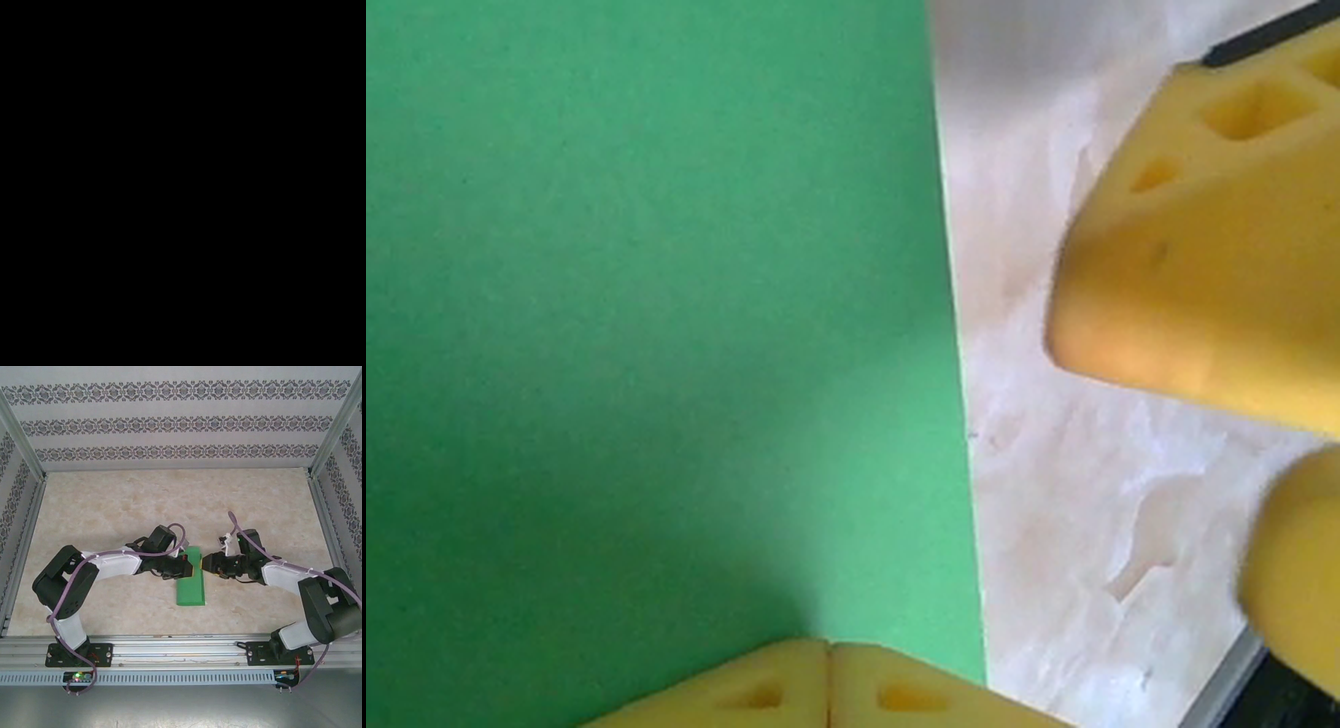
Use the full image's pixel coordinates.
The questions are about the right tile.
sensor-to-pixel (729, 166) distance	3 inches
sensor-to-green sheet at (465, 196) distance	2 inches
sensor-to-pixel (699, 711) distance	3 inches
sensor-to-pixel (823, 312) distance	3 inches
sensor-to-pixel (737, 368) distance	3 inches
